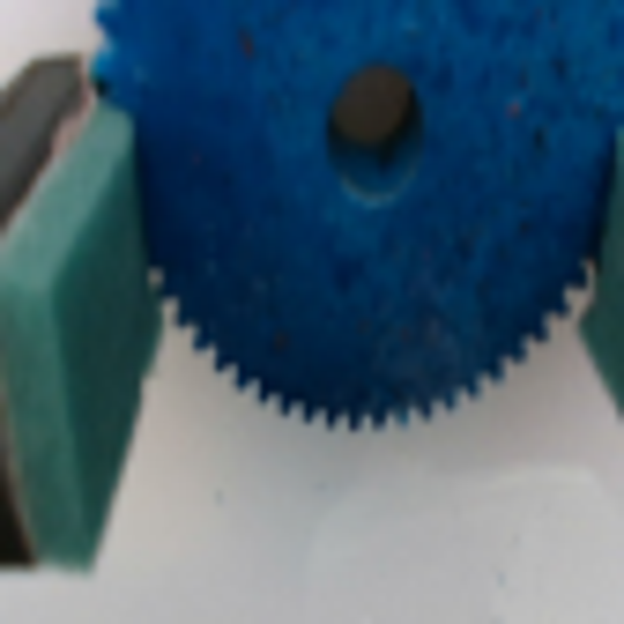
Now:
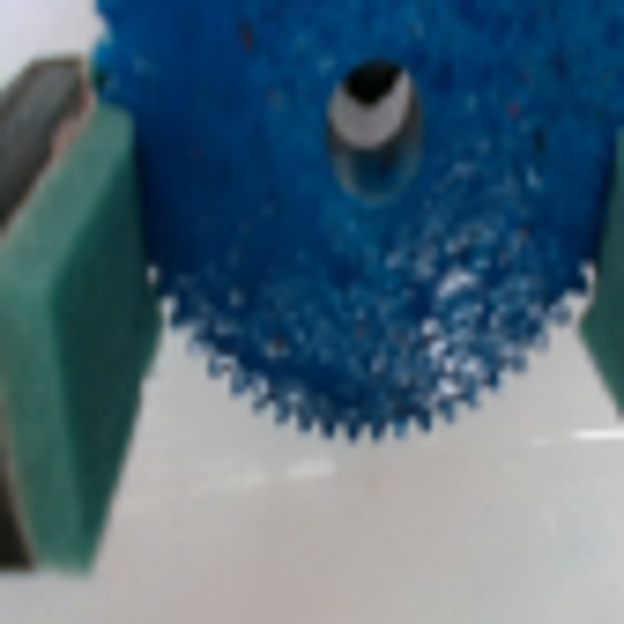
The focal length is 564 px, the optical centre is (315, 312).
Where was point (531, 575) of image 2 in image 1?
out of view
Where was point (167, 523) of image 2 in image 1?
out of view
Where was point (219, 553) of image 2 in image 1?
out of view
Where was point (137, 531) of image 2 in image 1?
out of view
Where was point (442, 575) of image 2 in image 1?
out of view
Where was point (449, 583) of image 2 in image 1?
out of view
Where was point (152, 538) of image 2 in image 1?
out of view
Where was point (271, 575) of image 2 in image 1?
out of view
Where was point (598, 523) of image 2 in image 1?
out of view
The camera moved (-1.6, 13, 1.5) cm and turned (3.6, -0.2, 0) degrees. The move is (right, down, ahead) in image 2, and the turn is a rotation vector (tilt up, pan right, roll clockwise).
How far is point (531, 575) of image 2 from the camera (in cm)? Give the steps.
Match in image 1: out of view, so can't triangulate
Depth by eye ~ 38.1 cm
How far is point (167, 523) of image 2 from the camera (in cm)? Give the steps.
Match in image 1: out of view, so can't triangulate
Depth by eye ~ 35.6 cm
